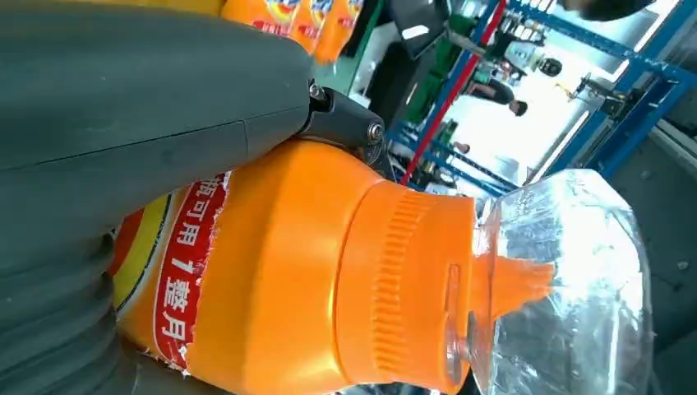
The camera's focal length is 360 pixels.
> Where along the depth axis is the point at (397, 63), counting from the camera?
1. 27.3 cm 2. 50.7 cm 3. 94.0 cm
3.
